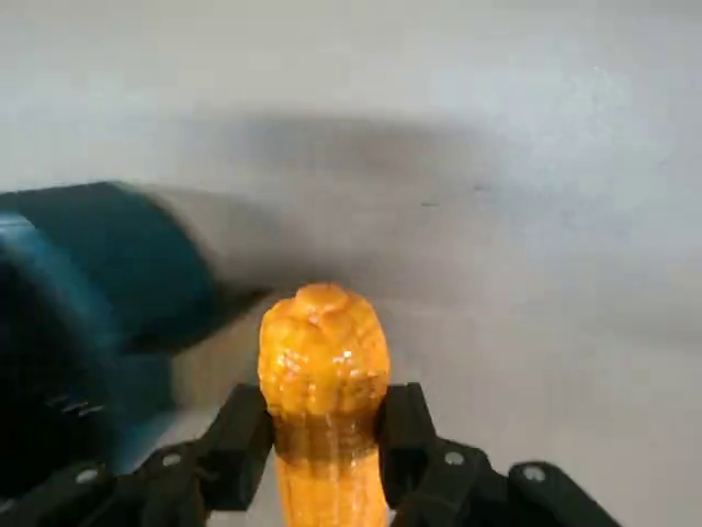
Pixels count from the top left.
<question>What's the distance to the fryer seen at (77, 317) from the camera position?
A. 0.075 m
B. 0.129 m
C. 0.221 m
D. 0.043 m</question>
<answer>C</answer>
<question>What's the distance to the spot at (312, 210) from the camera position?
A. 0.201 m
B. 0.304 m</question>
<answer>B</answer>
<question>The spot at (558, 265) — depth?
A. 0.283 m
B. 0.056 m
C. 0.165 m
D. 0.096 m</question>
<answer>A</answer>
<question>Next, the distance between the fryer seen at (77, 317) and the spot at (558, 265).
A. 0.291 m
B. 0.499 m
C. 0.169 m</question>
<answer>A</answer>
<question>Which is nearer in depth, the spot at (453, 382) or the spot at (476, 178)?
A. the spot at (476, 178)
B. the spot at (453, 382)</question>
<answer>A</answer>
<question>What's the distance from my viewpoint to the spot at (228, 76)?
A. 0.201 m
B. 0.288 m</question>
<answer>B</answer>
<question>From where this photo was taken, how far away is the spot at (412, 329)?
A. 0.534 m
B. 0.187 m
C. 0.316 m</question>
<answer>C</answer>
